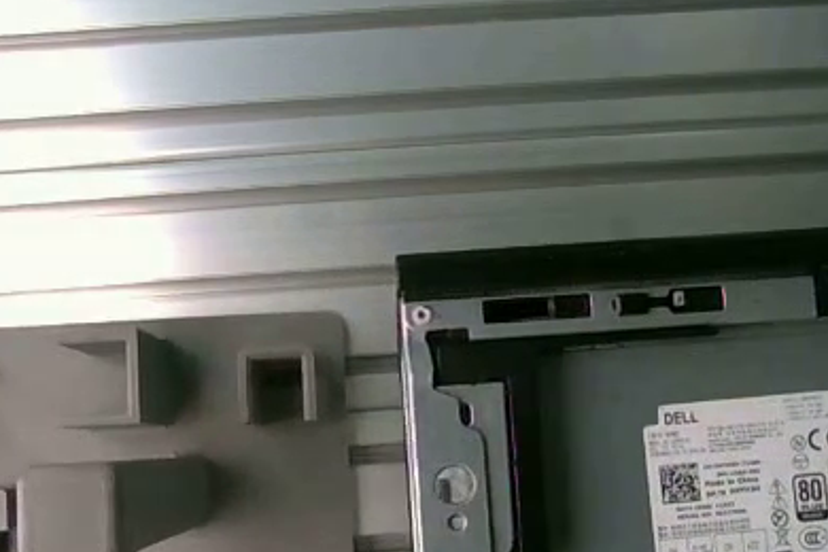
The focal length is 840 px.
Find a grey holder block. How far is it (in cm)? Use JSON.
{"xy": [139, 357], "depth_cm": 33.2}
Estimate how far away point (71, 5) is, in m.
0.384
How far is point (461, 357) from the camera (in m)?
0.206
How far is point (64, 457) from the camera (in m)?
0.365
